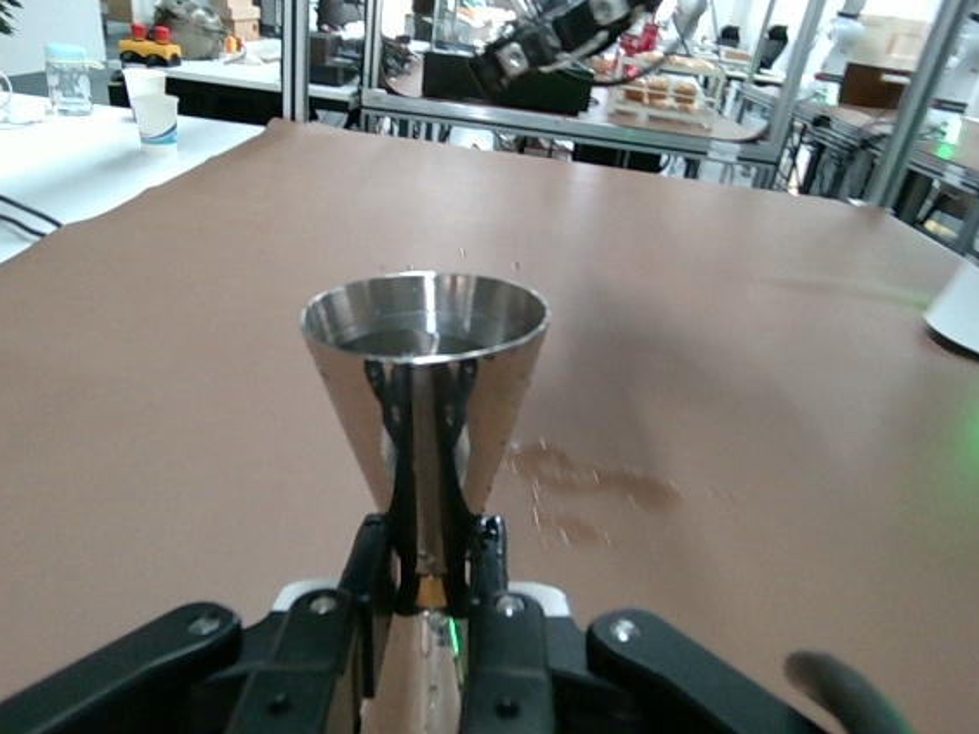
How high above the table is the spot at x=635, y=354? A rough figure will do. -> ~0 centimetres
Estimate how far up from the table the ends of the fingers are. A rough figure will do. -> ~15 centimetres
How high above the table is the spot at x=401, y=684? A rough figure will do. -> ~12 centimetres
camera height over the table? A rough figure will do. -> ~27 centimetres
